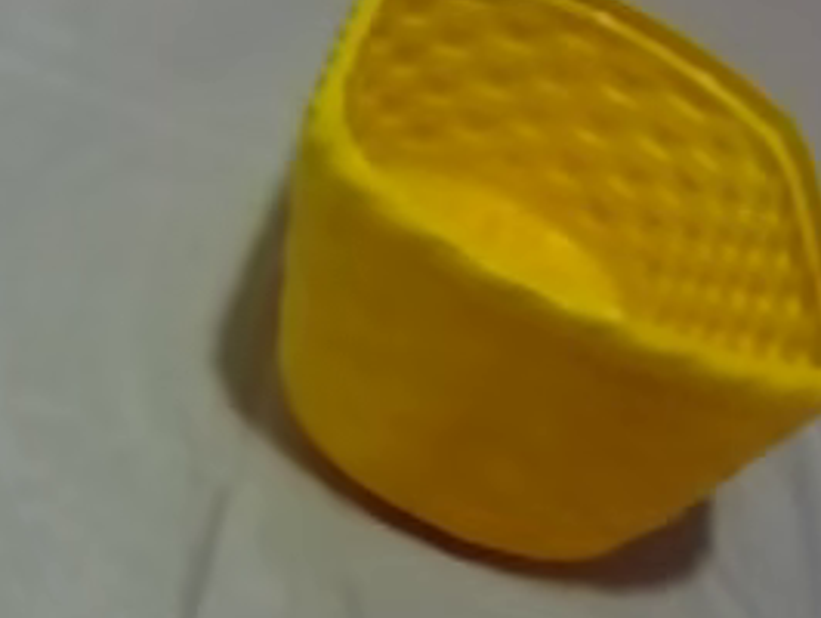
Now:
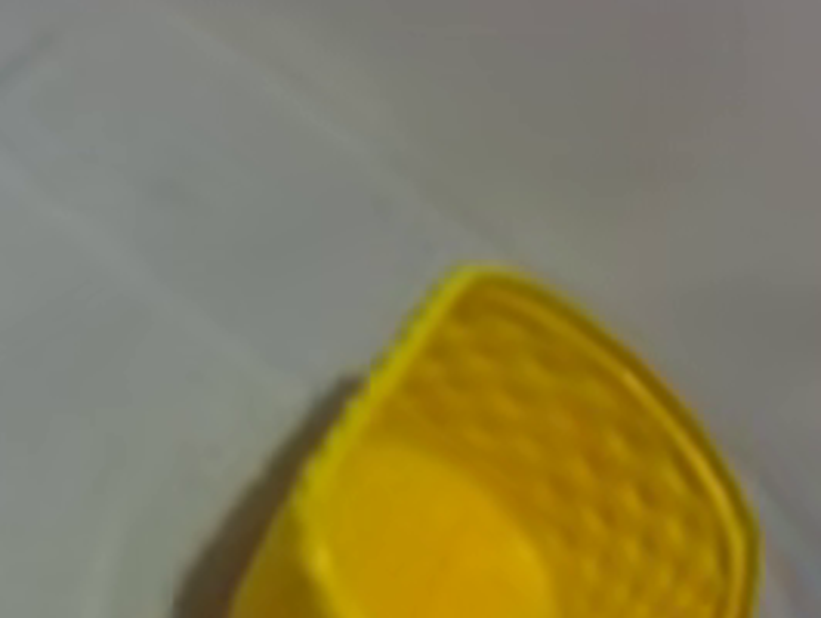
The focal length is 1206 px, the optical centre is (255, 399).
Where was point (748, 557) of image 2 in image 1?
[792, 149]
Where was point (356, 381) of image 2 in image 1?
hidden
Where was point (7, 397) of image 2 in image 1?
out of view
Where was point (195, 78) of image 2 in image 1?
out of view
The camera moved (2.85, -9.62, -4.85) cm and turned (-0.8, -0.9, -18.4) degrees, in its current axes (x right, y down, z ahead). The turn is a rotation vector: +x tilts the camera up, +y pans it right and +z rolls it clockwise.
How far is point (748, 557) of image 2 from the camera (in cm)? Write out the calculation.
Same point in image 1: (792, 149)
Lens distortion: too large to triangulate
Depth: about 46.5 cm
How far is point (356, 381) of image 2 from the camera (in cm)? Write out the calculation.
Same point in image 1: hidden, so can't triangulate
Depth: about 55.0 cm
